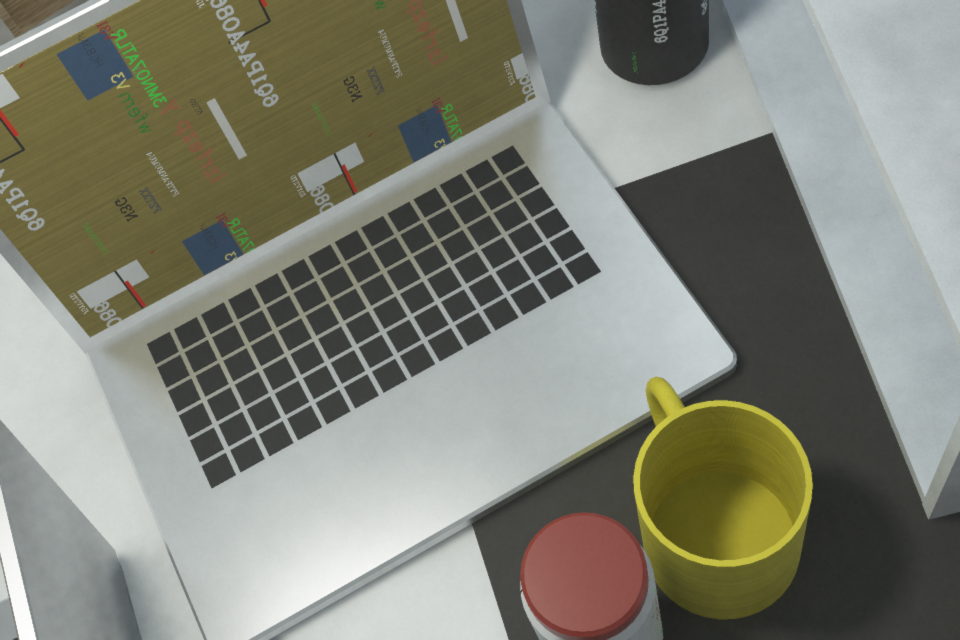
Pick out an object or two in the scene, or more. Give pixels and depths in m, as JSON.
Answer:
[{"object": "jar", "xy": [589, 582], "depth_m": 0.562}]

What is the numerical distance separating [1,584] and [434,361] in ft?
0.94

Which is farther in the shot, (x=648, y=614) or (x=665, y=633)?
(x=665, y=633)

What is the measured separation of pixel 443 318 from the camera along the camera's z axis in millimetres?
766

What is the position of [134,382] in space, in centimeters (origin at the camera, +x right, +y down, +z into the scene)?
(-21.3, 3.8, 78.2)

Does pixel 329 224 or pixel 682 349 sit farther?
pixel 329 224

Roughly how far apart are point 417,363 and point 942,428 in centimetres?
29.7

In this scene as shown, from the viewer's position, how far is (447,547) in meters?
0.71

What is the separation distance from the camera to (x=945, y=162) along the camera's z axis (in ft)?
1.92

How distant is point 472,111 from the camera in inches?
31.73

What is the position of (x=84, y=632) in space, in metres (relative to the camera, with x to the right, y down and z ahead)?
(-0.184, 0.145, 0.592)

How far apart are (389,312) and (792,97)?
0.29m

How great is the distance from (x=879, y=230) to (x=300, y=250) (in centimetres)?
35.4

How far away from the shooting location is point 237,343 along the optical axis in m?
0.78

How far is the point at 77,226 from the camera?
735mm

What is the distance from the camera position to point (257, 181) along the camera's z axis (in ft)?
2.52

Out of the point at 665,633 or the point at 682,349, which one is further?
the point at 682,349

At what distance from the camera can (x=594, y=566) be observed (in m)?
0.56
